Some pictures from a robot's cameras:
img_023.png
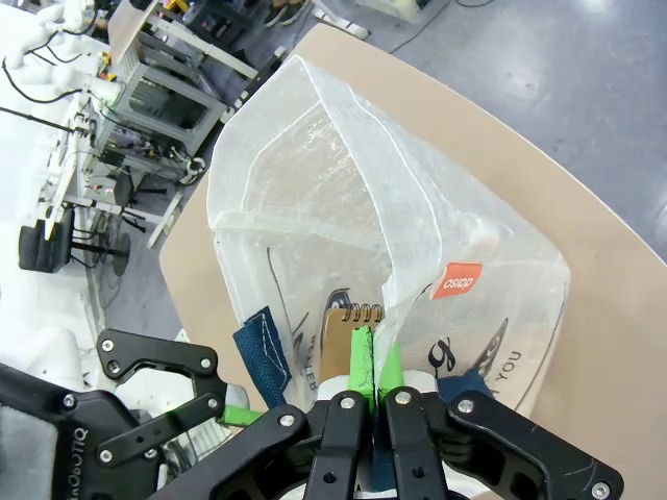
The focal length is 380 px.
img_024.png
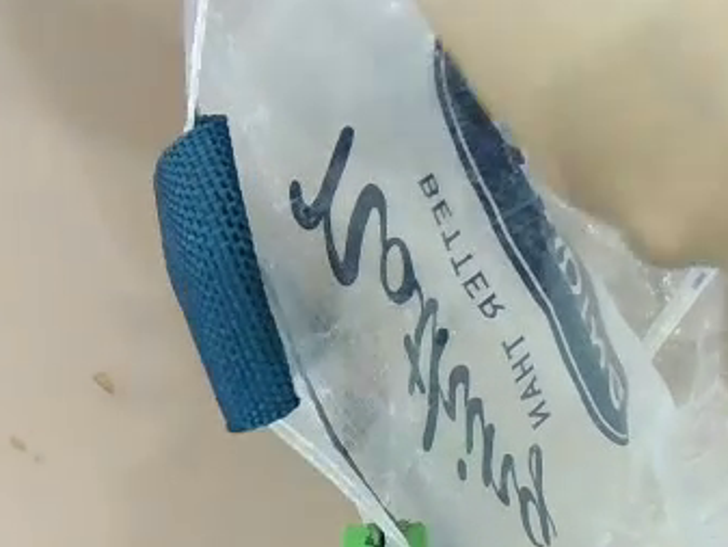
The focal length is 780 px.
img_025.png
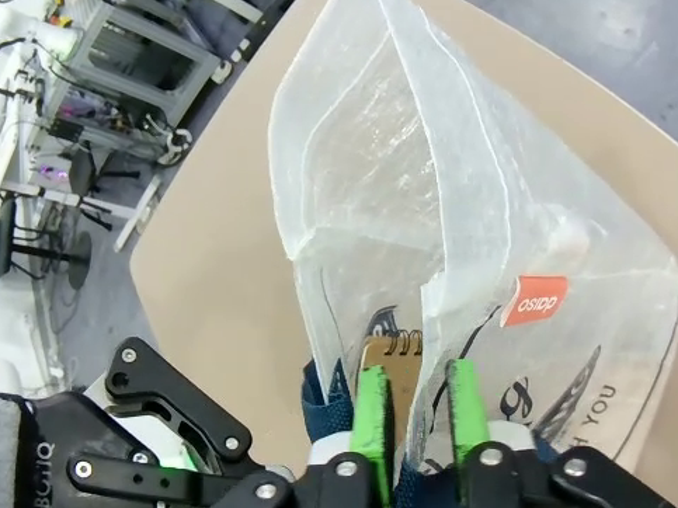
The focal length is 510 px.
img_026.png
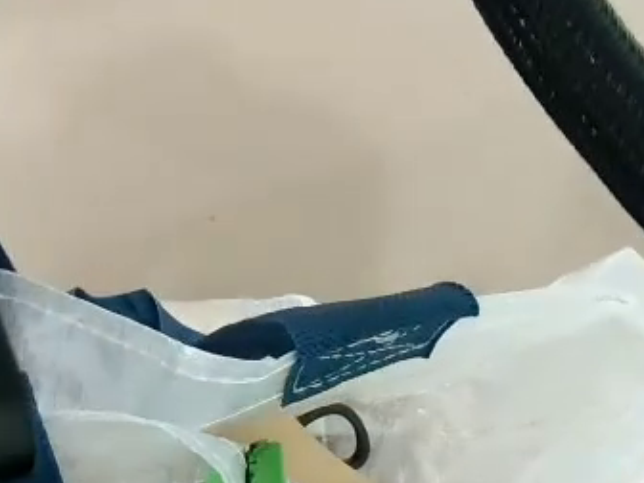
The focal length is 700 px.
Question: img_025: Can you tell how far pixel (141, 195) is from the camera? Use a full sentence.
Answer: The distance between the lens and pixel (141, 195) is 2600 millimetres.

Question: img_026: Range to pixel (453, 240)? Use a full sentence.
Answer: The depth at pixel (453, 240) is 430 millimetres.

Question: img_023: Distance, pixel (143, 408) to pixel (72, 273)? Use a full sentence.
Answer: Going straight from pixel (143, 408) to pixel (72, 273) covers 3380 millimetres.

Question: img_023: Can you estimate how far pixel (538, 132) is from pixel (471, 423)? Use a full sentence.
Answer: A straight line from pixel (471, 423) to pixel (538, 132) would be 1377 millimetres long.

